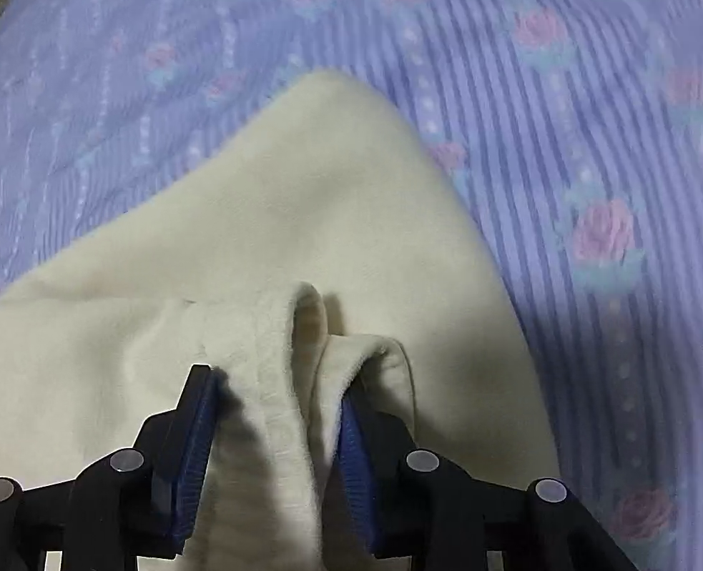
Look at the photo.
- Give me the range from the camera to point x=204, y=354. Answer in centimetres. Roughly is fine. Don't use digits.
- thirteen centimetres
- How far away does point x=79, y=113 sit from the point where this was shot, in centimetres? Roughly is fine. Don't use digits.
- twenty-three centimetres
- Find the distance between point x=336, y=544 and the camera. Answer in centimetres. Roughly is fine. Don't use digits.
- eleven centimetres
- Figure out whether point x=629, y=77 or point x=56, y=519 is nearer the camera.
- point x=56, y=519
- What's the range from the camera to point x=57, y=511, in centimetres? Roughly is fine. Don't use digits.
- six centimetres
